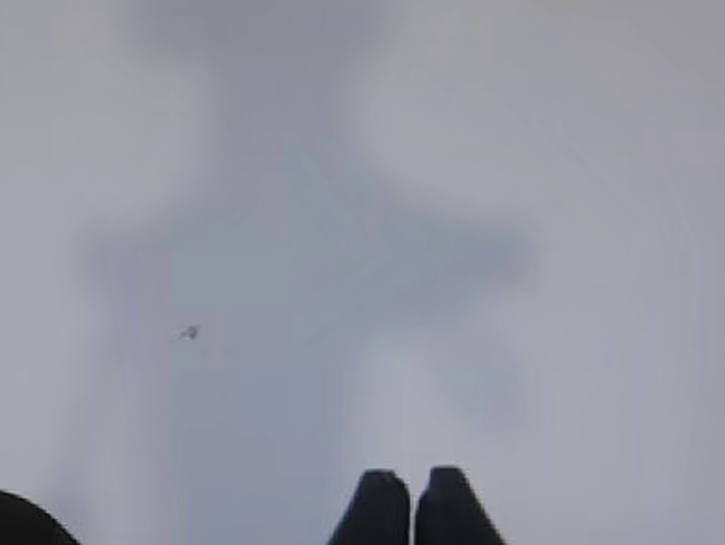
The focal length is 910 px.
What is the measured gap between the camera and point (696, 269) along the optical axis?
1.190 feet

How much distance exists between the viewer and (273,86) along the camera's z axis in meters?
0.379

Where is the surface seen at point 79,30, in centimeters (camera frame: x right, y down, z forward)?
(-11.4, -9.8, 38.4)

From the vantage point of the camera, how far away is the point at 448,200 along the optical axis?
370 mm

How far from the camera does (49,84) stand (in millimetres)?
382

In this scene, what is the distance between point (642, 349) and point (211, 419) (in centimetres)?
17.3

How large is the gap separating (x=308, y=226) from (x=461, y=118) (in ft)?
0.251

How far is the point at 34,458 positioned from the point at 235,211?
0.123 m

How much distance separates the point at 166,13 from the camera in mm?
384

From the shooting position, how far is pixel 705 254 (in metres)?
0.363

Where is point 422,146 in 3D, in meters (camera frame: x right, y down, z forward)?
(0.024, -0.051, 0.373)

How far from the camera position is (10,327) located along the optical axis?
0.369 m

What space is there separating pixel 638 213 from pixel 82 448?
0.783ft

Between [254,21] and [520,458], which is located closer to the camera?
[520,458]

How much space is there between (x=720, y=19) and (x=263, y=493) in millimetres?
267

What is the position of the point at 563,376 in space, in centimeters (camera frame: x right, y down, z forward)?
(8.0, 4.1, 35.9)

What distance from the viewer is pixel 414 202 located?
1.215 ft

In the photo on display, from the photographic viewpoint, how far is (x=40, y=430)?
363 mm

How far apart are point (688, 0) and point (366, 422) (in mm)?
218
